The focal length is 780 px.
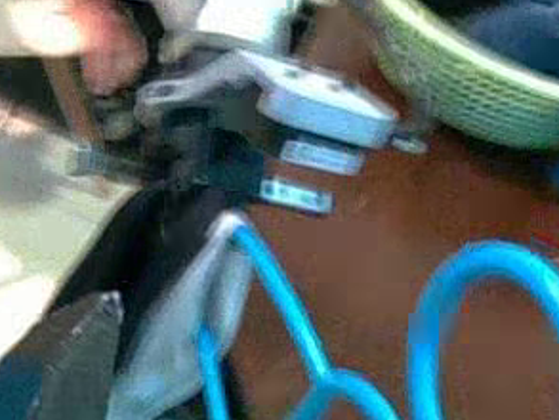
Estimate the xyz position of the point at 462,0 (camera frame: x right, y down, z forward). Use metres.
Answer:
(0.155, -0.177, 0.651)

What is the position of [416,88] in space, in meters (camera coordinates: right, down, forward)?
(0.111, -0.098, 0.623)

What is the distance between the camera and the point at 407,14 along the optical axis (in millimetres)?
594

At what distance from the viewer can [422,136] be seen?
0.604 meters

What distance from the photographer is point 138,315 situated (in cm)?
28.7

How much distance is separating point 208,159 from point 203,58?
0.132 feet

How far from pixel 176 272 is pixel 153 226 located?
28 millimetres

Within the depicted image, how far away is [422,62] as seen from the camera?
0.601 metres

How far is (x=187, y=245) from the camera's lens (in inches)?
10.68

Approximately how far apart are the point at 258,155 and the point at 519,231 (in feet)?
1.029

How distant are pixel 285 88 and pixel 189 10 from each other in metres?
0.074

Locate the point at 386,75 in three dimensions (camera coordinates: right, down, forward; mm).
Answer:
(91, -116, 662)

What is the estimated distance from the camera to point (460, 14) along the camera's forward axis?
65.6cm

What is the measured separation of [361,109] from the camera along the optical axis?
0.838 ft

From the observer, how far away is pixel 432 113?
2.032ft

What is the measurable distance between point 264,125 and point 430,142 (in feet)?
1.201

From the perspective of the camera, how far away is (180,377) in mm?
296
